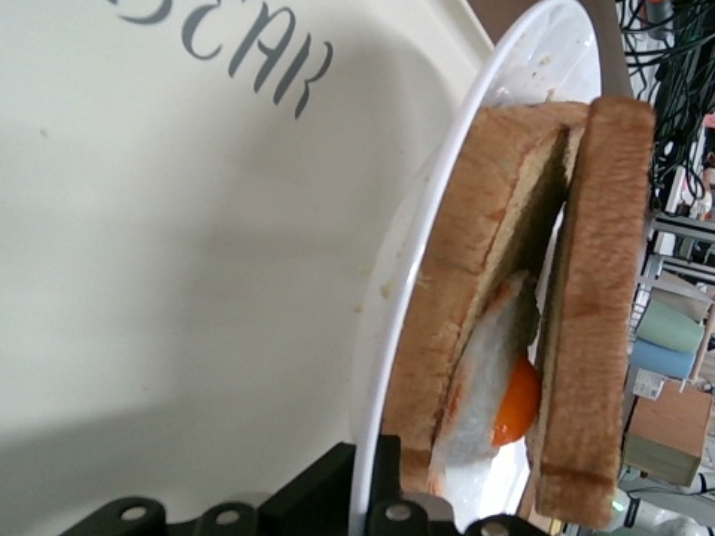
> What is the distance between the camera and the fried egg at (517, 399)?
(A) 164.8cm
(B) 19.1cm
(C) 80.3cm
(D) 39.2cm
B
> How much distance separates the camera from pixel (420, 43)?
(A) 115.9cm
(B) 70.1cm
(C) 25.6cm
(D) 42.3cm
C
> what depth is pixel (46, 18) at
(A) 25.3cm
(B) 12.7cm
B
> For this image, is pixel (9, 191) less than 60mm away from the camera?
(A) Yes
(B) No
B
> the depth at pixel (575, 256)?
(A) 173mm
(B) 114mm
A
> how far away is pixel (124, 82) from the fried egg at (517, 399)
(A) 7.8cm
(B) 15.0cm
B
